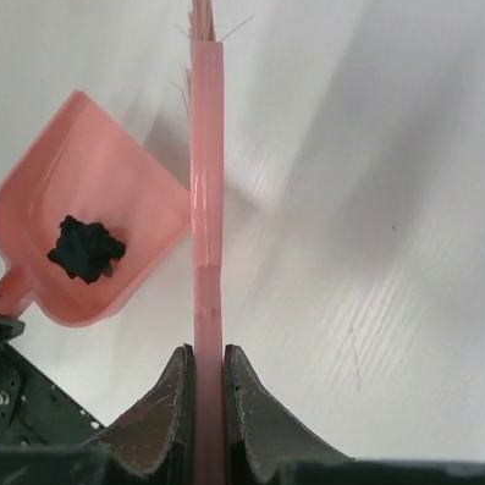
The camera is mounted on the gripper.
**Question:** Suppose a fan blew on the dustpan from the side that faces the centre of the picture. Which way would it get pushed, left or right?
(1) left
(2) right
**Answer:** 1

**Question:** If every pixel's y were replaced by height minus y, which side would the dustpan land on, right or left?
(1) right
(2) left
**Answer:** 2

